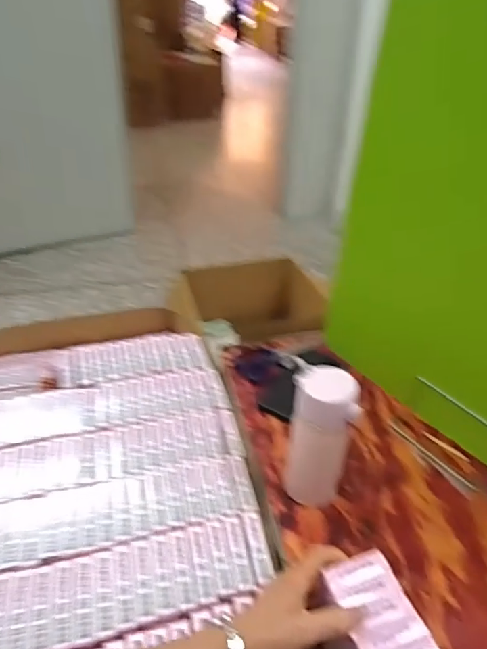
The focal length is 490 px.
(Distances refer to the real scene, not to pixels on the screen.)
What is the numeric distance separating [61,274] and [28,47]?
3.056 ft

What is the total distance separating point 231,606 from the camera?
518mm

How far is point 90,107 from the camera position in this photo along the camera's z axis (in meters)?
2.09

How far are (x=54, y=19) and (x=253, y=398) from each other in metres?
1.88

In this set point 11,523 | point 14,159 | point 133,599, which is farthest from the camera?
point 14,159

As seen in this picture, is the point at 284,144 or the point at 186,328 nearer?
the point at 186,328

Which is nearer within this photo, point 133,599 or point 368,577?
point 368,577

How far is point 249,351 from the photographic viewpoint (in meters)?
0.87

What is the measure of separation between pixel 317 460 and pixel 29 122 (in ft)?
6.51

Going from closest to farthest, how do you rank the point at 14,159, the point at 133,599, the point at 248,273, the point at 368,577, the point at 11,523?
the point at 368,577 < the point at 133,599 < the point at 11,523 < the point at 248,273 < the point at 14,159

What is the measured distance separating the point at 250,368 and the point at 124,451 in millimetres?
259

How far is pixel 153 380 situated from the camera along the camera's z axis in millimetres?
787

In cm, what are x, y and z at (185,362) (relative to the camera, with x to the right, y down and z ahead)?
(-9.9, 6.4, 82.9)

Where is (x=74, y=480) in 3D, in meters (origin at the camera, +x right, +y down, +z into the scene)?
(-0.226, 0.209, 0.649)

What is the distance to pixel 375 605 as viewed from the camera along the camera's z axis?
0.44 metres

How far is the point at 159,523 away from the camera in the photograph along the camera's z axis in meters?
0.59

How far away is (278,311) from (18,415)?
3.120ft

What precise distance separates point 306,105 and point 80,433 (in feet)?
7.21

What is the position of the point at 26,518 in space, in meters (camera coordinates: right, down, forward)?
(-0.264, 0.236, 0.592)

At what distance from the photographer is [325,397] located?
1.748 feet

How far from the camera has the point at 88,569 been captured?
1.771ft

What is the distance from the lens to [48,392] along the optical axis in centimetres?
75.6

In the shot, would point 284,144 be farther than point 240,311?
Yes
